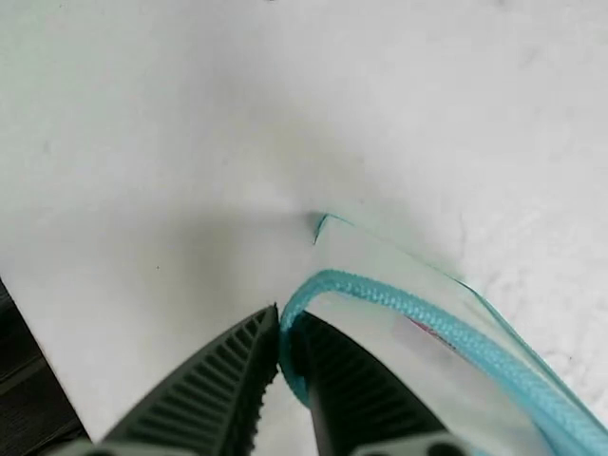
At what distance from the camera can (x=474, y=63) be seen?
339 mm

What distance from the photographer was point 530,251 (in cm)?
31.1

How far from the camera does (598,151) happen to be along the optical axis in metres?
0.332

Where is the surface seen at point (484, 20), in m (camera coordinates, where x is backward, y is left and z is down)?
(-0.342, -0.143, -0.166)

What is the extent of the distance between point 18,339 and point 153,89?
20.3 cm

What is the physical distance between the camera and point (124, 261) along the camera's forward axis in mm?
300

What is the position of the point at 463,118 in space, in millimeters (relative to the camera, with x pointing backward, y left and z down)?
(-331, -122, -85)

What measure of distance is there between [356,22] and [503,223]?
19.2 cm

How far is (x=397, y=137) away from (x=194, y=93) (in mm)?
155

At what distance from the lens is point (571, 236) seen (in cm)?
31.7

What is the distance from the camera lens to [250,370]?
0.106 m

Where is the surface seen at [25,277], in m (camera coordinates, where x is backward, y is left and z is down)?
(-0.298, 0.193, 0.033)

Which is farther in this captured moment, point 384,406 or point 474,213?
point 474,213

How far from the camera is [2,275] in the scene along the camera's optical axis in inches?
11.73

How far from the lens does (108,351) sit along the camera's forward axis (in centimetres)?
29.3

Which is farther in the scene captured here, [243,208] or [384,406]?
[243,208]

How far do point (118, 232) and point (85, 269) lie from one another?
0.111ft

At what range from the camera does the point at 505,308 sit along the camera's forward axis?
304 mm

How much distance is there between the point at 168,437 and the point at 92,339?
0.245 metres

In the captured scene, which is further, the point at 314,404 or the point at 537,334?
the point at 537,334

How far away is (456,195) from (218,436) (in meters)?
0.273
